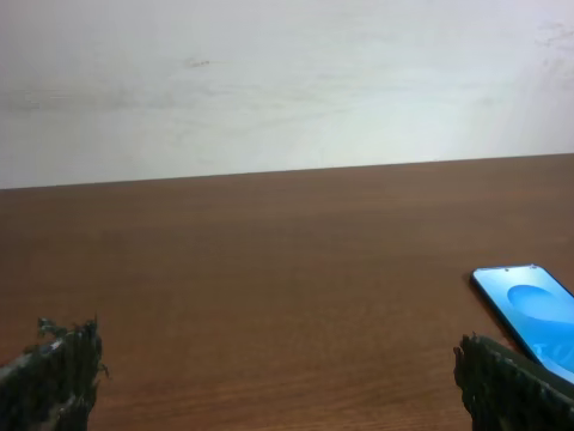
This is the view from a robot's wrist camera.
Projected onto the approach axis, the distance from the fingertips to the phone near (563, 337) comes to 16.6 centimetres.
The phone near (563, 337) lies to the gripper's right.
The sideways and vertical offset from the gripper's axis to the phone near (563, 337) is 22.5 centimetres to the right and 15.2 centimetres down.
